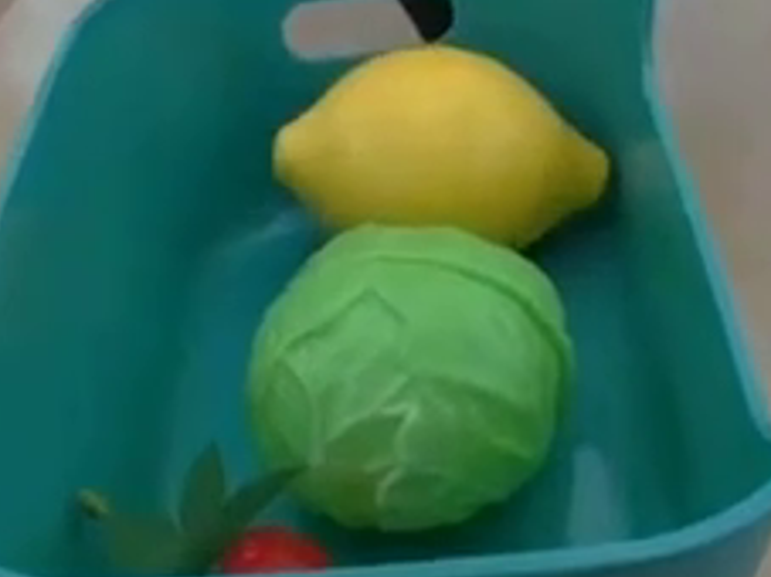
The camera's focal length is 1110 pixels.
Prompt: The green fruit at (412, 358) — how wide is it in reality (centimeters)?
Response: 5 cm

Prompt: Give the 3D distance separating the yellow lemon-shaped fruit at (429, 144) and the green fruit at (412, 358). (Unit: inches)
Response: 2 in

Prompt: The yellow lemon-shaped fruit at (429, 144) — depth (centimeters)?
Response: 20 cm

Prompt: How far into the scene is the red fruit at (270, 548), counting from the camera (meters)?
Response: 0.17 m

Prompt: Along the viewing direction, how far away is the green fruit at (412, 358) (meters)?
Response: 0.17 m

